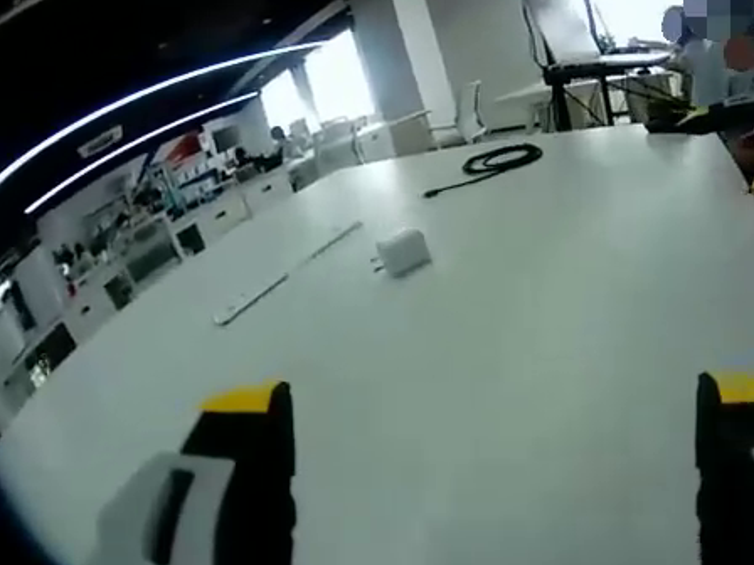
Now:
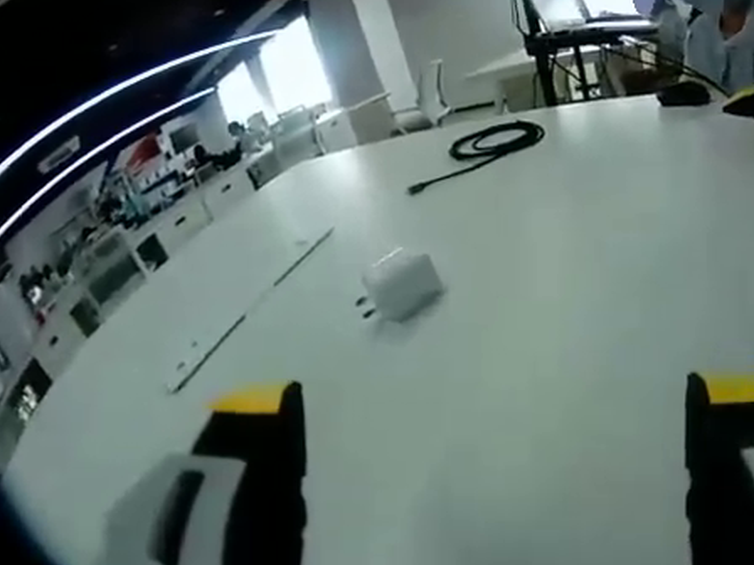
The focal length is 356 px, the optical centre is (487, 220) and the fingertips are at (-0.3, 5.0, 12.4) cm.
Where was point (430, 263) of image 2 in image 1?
[426, 239]
